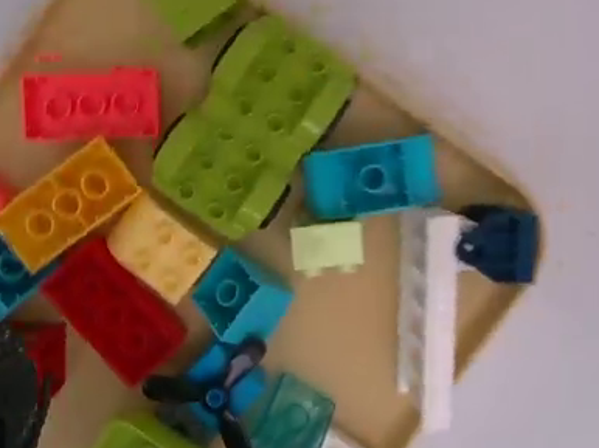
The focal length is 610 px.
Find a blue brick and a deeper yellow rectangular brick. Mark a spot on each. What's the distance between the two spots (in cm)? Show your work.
Blue brick: pixel (384, 175), depth ≈ 28.3 cm
Deeper yellow rectangular brick: pixel (90, 186), depth ≈ 28.2 cm
Offset in the image plane ≈ 13.7 cm
Depth offset = 28.3 - 28.2 = 0.1 cm
Total distance = √(offset in the image plane² + depth offset²) = √(13.7² + 0.1²) = 13.7 cm
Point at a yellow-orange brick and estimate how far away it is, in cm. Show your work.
Position in the image: (149, 244)
Edge pixels: (121, 219), (196, 279)
Apparent size = √((196 - 121)² + (279 - 219)²) = 96 px
Real size ≈ 4.6 cm
Distance from the camera = focal length · real size / apparent size = 610 · 4.6 / 96 = 29.2 cm
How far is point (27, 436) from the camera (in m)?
0.094
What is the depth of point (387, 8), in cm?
30.3
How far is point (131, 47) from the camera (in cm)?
29.8
